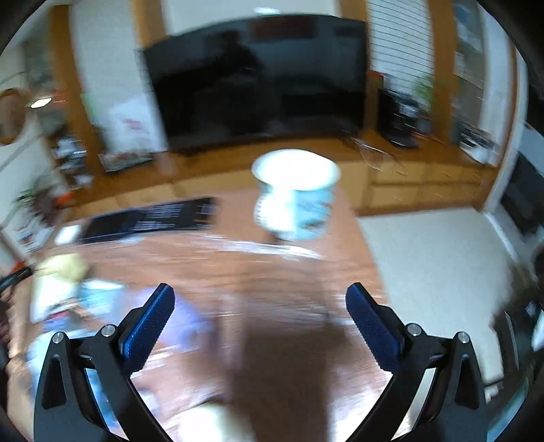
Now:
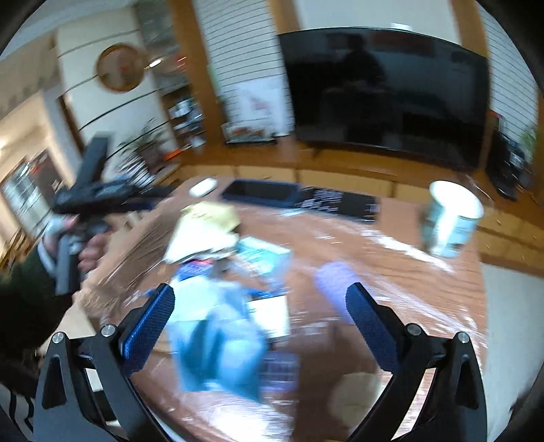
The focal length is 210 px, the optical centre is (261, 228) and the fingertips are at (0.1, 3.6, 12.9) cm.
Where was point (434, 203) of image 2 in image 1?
[263, 184]
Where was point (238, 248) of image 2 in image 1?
[82, 295]
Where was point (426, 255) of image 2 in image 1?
[276, 245]
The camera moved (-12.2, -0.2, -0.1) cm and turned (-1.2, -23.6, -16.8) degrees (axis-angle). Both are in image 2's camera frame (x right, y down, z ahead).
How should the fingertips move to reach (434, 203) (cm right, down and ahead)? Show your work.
Same point in image 1: (263, 184)
Lens distortion: too large to triangulate
Estimated depth ≈ 19.3 cm
Right of the camera ≈ 21.5 cm
Down from the camera ≈ -3.1 cm
Offset = (right, down, depth) - fingertips = (21.5, -3.1, 19.3) - (0.1, 3.6, 12.9) = (21.4, -6.7, 6.4) cm
Between the fingers? no
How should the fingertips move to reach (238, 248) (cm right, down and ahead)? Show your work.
Same point in image 1: (82, 295)
Lens distortion: too large to triangulate
Estimated depth ≈ 30.8 cm
Right of the camera = (x - centre x) × depth / focal length = (238 - 261) × 30.8 / 210 = -3.4 cm
Down from the camera = (y - centre y) × depth / focal length = (248 - 228) × 30.8 / 210 = 2.9 cm
Offset = (right, down, depth) - fingertips = (-3.4, 2.9, 30.8) - (0.1, 3.6, 12.9) = (-3.5, -0.7, 17.9) cm
Between the fingers? no
